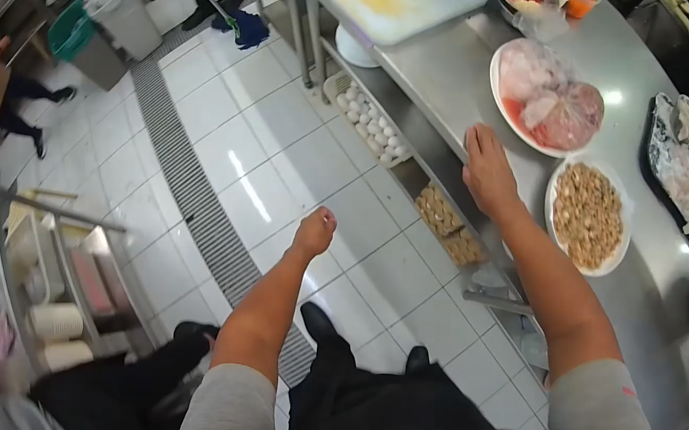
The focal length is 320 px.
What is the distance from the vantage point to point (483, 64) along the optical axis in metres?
0.559

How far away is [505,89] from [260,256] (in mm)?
1216

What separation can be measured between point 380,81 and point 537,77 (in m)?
0.534

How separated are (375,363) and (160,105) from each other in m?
1.670

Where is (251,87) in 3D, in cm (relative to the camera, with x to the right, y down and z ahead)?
(-48.2, -63.8, 148.4)

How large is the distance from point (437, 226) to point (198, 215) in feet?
3.434

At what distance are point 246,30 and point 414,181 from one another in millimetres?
1294

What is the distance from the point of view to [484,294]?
1137 millimetres

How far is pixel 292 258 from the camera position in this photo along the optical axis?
538mm

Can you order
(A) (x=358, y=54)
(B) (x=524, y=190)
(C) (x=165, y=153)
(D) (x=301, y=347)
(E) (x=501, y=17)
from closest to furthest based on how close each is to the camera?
(B) (x=524, y=190), (E) (x=501, y=17), (A) (x=358, y=54), (D) (x=301, y=347), (C) (x=165, y=153)

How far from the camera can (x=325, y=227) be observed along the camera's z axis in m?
0.633

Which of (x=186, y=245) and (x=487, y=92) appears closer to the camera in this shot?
(x=487, y=92)

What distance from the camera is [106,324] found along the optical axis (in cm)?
107.0

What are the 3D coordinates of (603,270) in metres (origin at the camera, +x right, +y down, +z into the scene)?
(0.473, 0.115, 0.441)

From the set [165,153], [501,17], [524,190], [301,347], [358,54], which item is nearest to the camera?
[524,190]

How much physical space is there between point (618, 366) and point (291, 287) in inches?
18.54

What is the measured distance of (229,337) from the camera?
0.368 m

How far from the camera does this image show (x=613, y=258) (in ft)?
1.472

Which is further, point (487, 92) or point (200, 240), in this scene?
point (200, 240)

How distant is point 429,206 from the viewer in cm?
105.1

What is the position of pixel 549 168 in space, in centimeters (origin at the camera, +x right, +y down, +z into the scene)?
(41.2, -8.7, 54.2)

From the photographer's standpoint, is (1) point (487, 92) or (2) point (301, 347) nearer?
(1) point (487, 92)

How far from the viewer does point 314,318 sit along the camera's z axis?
1.276 meters
